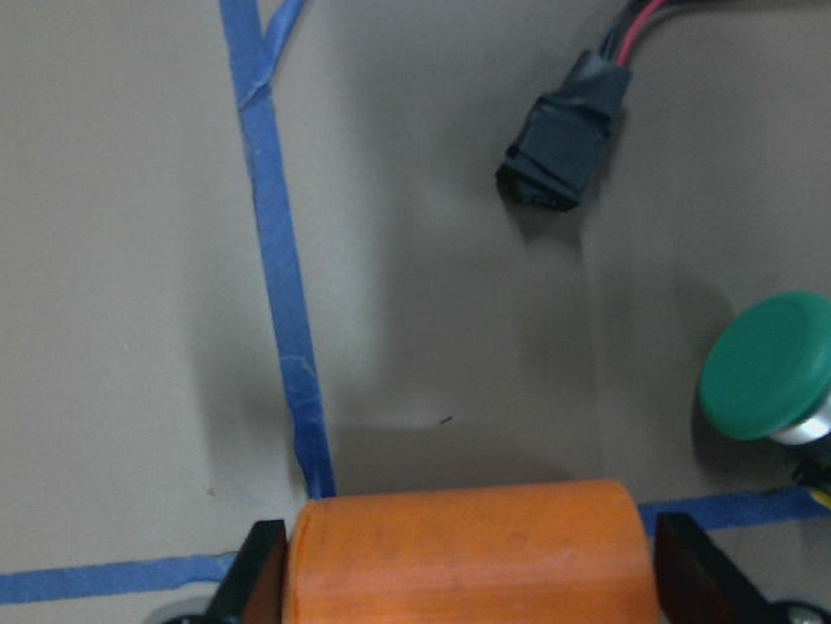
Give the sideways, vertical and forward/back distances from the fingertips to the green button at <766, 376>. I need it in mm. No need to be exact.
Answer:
66 millimeters right, 46 millimeters up, 19 millimeters back
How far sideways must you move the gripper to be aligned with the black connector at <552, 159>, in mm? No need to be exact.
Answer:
19 millimeters right
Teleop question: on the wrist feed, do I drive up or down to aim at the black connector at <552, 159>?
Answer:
up
